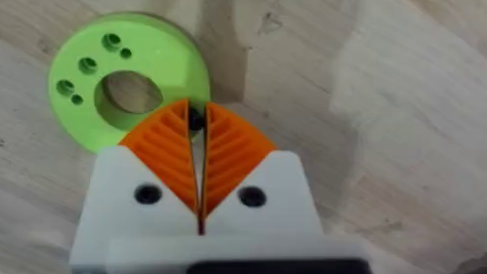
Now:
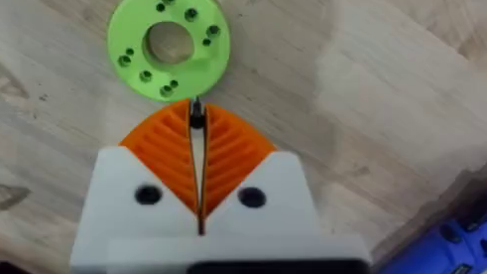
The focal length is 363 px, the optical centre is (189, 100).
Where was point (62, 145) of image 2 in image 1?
[29, 194]
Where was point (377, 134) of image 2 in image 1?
[417, 187]
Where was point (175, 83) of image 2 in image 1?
hidden
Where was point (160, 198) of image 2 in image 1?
on the gripper
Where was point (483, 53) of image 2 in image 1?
out of view
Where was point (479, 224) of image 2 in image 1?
out of view
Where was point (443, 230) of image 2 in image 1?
out of view
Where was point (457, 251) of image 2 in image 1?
out of view
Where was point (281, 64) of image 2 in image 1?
[300, 107]
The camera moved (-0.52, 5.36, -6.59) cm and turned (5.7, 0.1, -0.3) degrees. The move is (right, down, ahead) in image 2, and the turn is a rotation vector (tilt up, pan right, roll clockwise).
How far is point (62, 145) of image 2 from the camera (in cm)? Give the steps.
Match in image 1: (29, 194)
Lens distortion: small
With the camera's turn undone = (29, 194) rotated by (-5.7, -0.1, 0.3) degrees = (23, 233)
Shift in y = 233 - 145 = 88 px
Pixels from centre = 233 - 100 = 133 px
Depth = (focal length * move down - pixels from centre * move ahead) / shift = (363 * 5.36 - 133 * (-6.59)) / 88 = (1945.68 - (-876.47)) / 88 = 2822.15 / 88 = 32.1 cm
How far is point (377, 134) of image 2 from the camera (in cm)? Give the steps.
Match in image 1: (417, 187)
Lens distortion: small
With the camera's turn undone = (417, 187) rotated by (-5.7, -0.1, 0.3) degrees = (422, 227)
Shift in y = 227 - 134 = 93 px
Pixels from centre = 227 - 100 = 127 px
Depth = (focal length * move down - pixels from centre * move ahead) / shift = (363 * 5.36 - 127 * (-6.59)) / 93 = (1945.68 - (-836.93)) / 93 = 2782.61 / 93 = 29.9 cm
